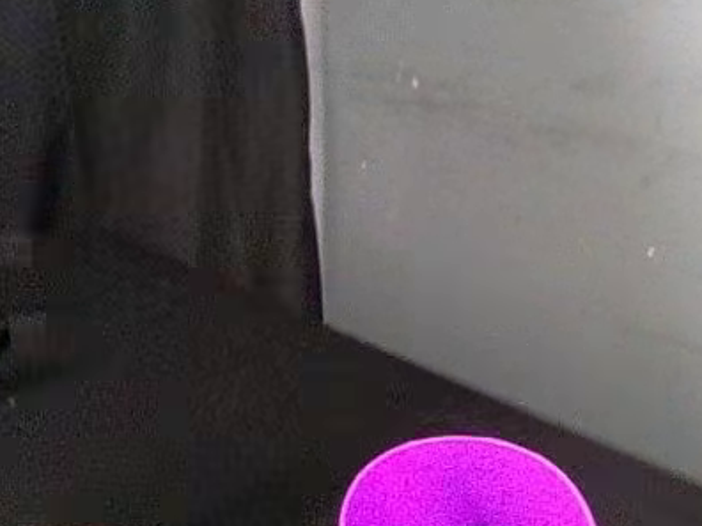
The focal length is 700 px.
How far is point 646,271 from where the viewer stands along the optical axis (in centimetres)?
69.2

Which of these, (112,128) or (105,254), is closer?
(105,254)

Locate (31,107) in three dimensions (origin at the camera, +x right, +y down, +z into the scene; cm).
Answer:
(-36.3, -17.7, 83.7)

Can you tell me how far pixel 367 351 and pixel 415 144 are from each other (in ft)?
1.282

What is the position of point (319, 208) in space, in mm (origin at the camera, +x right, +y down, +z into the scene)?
(-43, -78, 1022)

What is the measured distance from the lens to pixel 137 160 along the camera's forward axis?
923mm

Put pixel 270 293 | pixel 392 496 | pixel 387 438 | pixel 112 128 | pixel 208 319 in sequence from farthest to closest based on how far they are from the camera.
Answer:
pixel 270 293
pixel 112 128
pixel 208 319
pixel 387 438
pixel 392 496

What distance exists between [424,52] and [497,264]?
0.267m

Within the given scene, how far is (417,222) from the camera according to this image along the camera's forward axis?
902mm

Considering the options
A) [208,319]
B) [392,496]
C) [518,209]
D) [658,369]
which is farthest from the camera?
[518,209]

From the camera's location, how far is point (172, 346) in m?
0.575

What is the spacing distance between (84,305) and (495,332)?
467 millimetres

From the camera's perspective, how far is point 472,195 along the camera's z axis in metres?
0.829

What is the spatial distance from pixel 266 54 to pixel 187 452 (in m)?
0.621

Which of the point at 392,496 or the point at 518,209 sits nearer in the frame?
the point at 392,496

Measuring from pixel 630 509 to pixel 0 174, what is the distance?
0.759 m

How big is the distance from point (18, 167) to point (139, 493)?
0.564 metres

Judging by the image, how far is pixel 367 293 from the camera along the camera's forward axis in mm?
1003

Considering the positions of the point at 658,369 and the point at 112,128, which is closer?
the point at 658,369

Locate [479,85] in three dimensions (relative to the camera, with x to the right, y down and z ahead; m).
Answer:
(0.146, -0.200, 0.789)

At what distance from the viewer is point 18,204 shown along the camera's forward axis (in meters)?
0.853

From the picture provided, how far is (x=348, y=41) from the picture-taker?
91.9 centimetres

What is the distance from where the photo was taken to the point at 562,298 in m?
0.771
